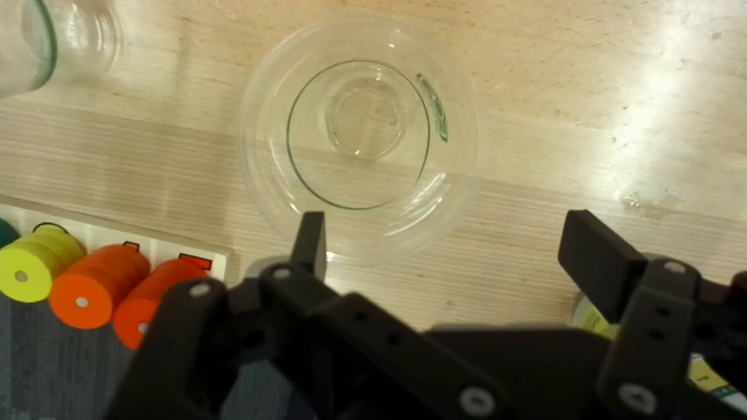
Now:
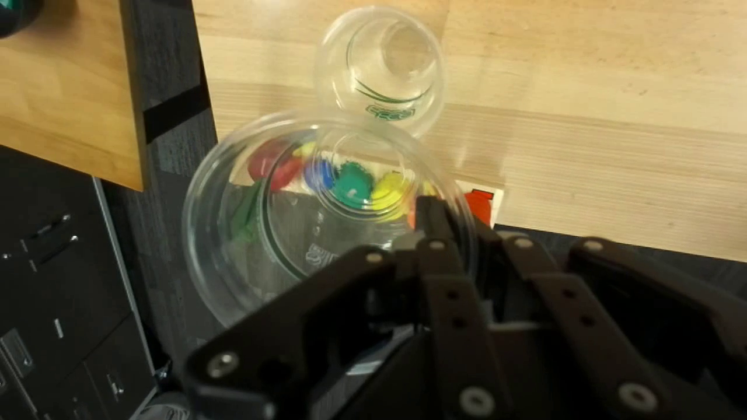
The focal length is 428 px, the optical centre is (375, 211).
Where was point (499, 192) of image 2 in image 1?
[220, 259]
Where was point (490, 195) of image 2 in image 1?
[207, 263]
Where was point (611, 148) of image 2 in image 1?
[365, 198]
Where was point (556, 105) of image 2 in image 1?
[287, 134]
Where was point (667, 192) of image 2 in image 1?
[439, 260]
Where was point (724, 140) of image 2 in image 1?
[492, 192]
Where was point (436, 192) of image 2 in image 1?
moved
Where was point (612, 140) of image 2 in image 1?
[364, 187]
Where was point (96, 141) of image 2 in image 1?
out of view
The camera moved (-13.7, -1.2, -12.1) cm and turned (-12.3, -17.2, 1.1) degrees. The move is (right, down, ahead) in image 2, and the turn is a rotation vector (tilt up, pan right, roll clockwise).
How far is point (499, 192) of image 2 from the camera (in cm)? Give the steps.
In image 1: (220, 259)
Lens distortion: small
Without the rotation = (220, 259) rotated by (12.3, 17.2, -1.1) degrees = (355, 168)
Shift in x = 355 - 499 = -144 px
Pixels from centre = 355 - 375 = -20 px
Depth = (focal length * move right - pixels from centre * move ahead) / shift = (428 * (-13.7) - (-20) * (-12.1)) / (-144) = (-5863.6 - 242) / (-144) = -6105.6 / (-144) = 42.4 cm
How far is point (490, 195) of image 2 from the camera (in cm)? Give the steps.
In image 1: (207, 263)
Lens distortion: small
Without the rotation = (207, 263) rotated by (12.3, 17.2, -1.1) degrees = (344, 171)
Shift in x = 344 - 490 = -146 px
Pixels from centre = 344 - 375 = -31 px
Depth = (focal length * move right - pixels from centre * move ahead) / shift = (428 * (-13.7) - (-31) * (-12.1)) / (-146) = (-5863.6 - 375.1) / (-146) = -6238.7 / (-146) = 42.7 cm
